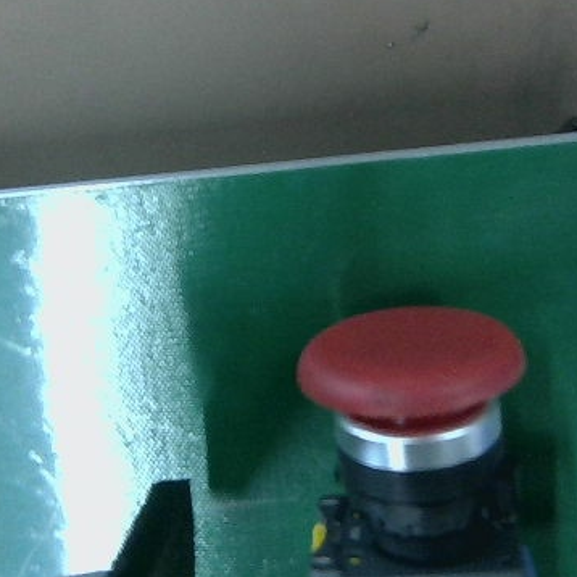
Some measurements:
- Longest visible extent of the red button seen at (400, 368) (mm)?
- Approximately 41 millimeters.
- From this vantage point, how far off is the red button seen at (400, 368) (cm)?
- Approximately 13.1 centimeters.
